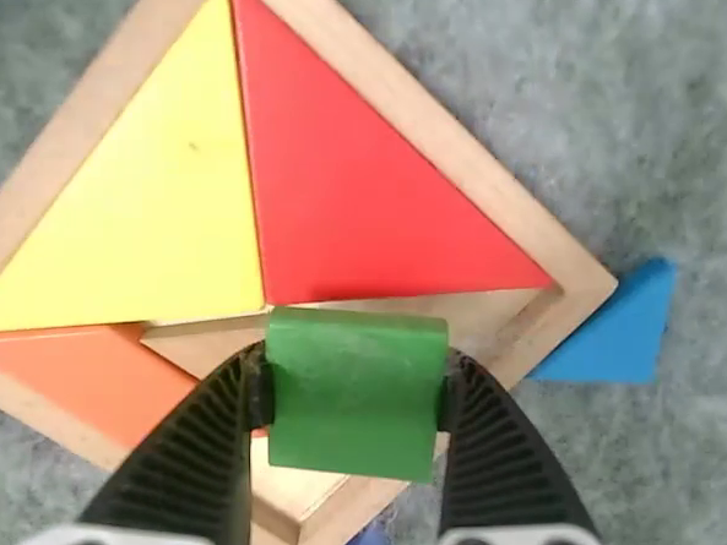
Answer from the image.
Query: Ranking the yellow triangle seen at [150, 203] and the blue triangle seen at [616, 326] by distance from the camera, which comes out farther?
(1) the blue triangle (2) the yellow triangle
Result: (1) the blue triangle
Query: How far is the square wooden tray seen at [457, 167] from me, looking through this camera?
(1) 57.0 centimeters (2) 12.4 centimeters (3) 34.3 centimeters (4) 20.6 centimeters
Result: (2) 12.4 centimeters
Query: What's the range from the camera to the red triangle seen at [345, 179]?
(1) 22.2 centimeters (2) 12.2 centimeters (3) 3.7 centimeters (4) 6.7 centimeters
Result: (2) 12.2 centimeters
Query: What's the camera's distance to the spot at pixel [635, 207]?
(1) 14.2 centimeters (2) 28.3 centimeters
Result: (1) 14.2 centimeters
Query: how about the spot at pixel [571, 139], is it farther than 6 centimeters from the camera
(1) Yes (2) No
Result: (1) Yes
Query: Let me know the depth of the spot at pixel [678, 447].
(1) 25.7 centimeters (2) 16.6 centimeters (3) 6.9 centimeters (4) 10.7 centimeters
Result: (2) 16.6 centimeters
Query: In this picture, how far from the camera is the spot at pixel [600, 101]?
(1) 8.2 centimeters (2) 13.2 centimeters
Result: (2) 13.2 centimeters
